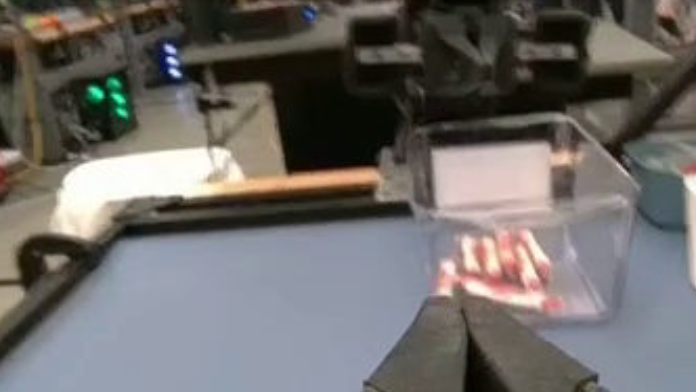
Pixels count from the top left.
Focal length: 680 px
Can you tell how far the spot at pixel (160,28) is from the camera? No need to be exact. ~526cm
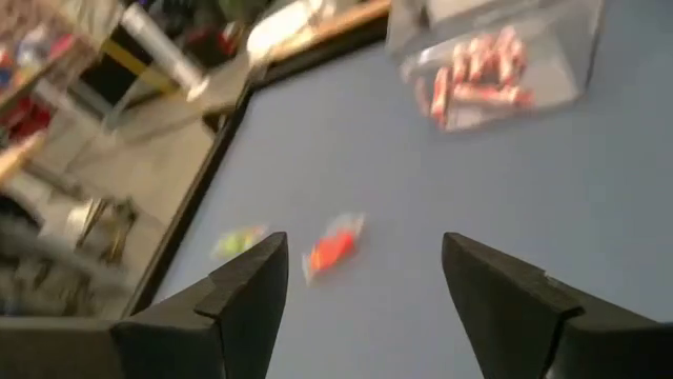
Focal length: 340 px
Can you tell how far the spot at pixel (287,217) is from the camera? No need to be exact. ~39cm
